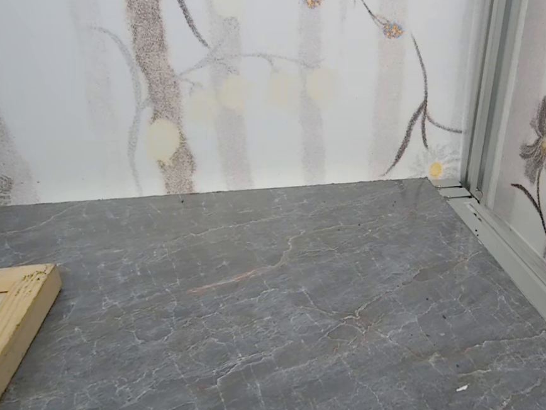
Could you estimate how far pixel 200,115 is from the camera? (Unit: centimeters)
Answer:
53.0 centimeters
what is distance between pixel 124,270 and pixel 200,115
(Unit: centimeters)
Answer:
19.8 centimeters
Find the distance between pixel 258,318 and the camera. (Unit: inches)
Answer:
13.2 inches
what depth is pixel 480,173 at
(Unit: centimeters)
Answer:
53.3 centimeters
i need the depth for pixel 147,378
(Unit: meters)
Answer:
0.299 meters
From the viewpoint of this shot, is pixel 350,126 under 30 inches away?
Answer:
yes
